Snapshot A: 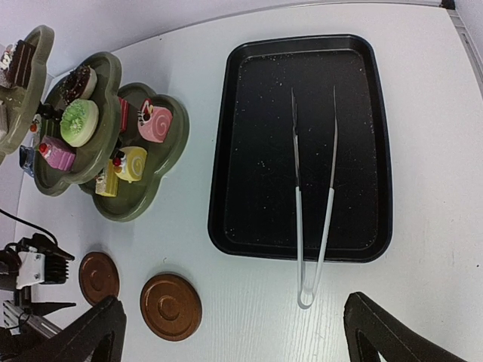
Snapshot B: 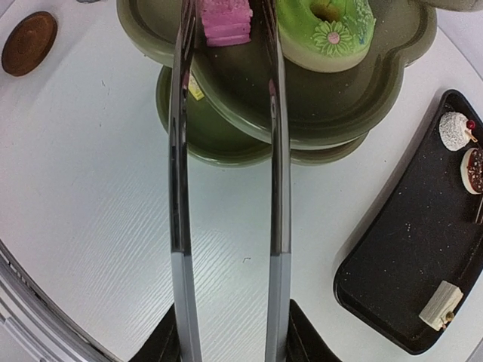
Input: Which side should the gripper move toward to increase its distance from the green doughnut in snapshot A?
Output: right
